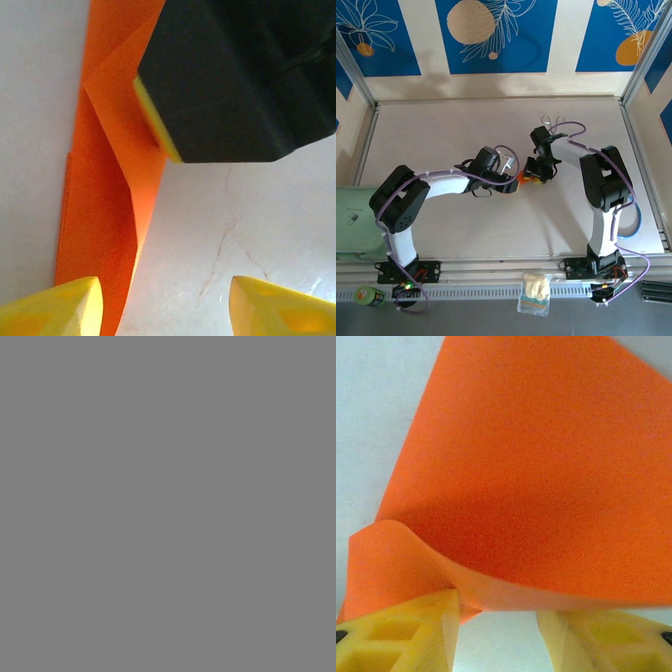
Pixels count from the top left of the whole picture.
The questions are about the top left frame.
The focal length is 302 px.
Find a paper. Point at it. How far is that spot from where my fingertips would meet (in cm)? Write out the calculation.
Where the fingertips would meet: pixel (165, 292), depth ≈ 9.4 cm
Paper: pixel (110, 173), depth ≈ 13.3 cm
Forward = object depth - fingertip depth = 13.3 - 9.4 = 3.9 cm
Right of the fingertips ≈ -2.3 cm
Down from the fingertips ≈ -3.8 cm
Straight-line distance = sqrt(forward^2 + right^2 + down^2) = sqrt(3.9^2 + (-2.3)^2 + (-3.8)^2) = 5.9 cm
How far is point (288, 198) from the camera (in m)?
0.18
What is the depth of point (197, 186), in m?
0.15
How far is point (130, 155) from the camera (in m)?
0.14
